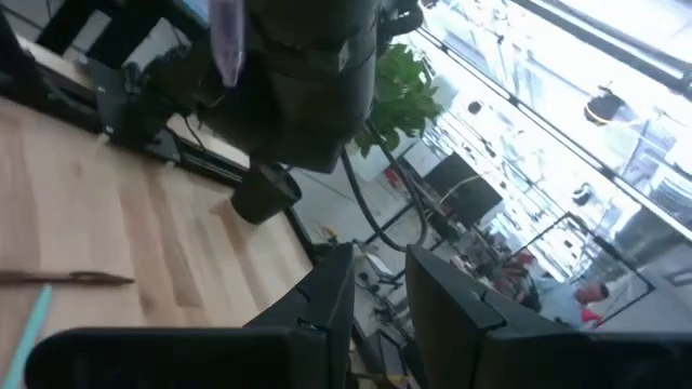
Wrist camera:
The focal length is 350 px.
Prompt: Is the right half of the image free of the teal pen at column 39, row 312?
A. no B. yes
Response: B.

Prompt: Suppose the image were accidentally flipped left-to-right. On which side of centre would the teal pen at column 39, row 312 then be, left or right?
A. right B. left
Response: A.

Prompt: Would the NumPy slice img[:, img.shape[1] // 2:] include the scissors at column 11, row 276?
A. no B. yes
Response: A.

